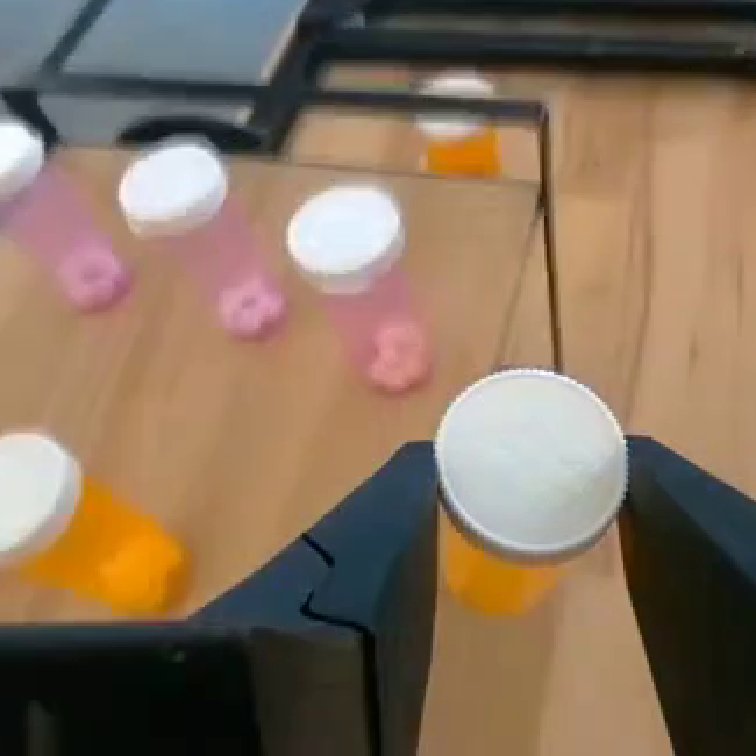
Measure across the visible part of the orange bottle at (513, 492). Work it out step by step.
Actual span ≈ 2.2 cm
Endpoints: (442, 496), (625, 487)
Span in pixels = √((625 − 442)² + (496 − 487)²) = 183 px
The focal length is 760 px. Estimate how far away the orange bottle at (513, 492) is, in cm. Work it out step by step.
Distance = focal length × actual span / span in pixels = 760 × 2.2 / 183 = 9.1 cm
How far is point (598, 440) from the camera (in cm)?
9.2
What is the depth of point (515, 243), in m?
0.24
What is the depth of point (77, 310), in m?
0.25
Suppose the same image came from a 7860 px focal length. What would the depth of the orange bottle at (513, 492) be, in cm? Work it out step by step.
Distance = focal length × actual span / span in pixels = 7860 × 2.2 / 183 = 94.5 cm
